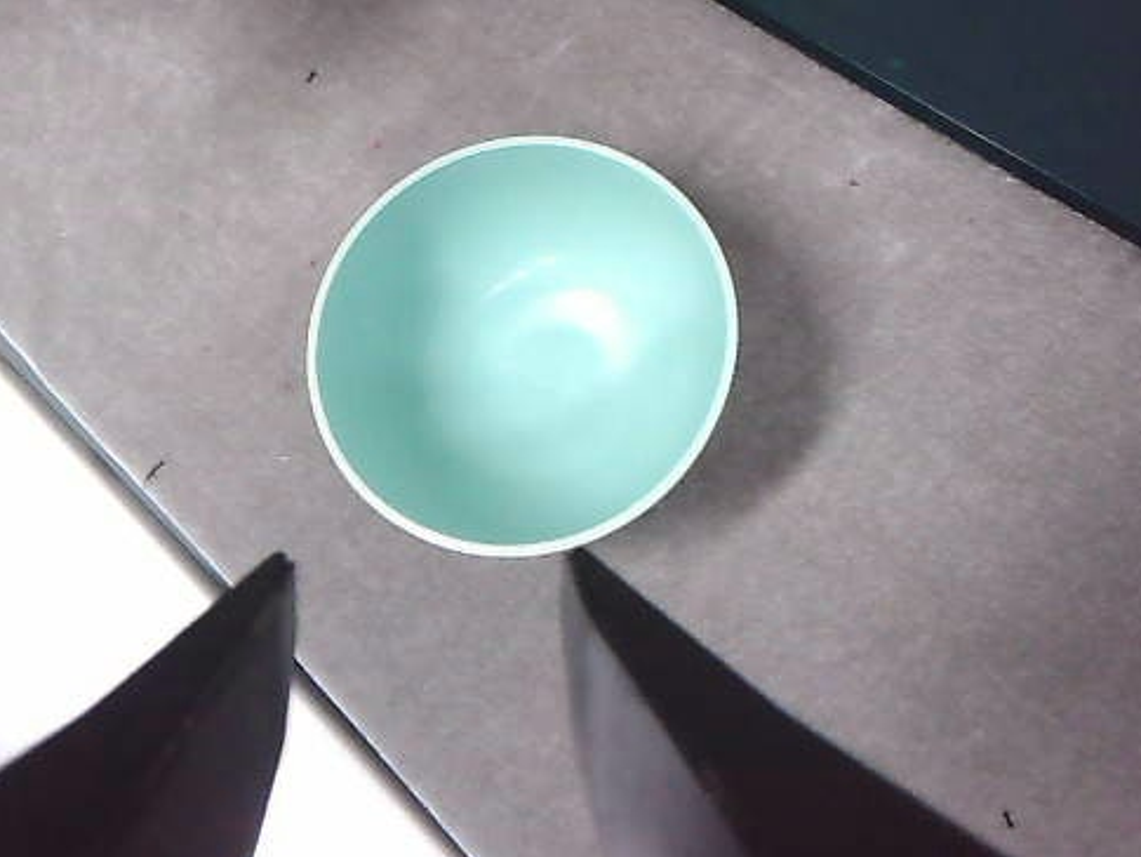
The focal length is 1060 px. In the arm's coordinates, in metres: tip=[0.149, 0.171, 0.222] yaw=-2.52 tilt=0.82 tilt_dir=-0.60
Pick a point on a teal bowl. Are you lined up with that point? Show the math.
Teal bowl: at (523, 349)
Spot straight below the gripper: (664, 693)
Offset right in the image ≈ -0.036 m
Offset up in the image ≈ 0.103 m
Image right, in the arm's axes = (cos(yaw), sin(yaw)) = (cos(-2.52), sin(-2.52)) = (-0.813, -0.582)
Image up, in the arm's axes = (-sin(yaw), cos(yaw)) = (0.582, -0.813)
Move = offset right × image right + offset up × image up = -0.036 × (-0.813, -0.582) + 0.103 × (0.582, -0.813) = (0.089, -0.063) m
Goal = tip + move = (0.149, 0.171) + (0.089, -0.063) = (0.238, 0.108) m
Distance to move = √(0.089² + (-0.063)²) = 0.109 m
Lined up (within 0.02 m)? 0.109 ≥ 0.02, so no
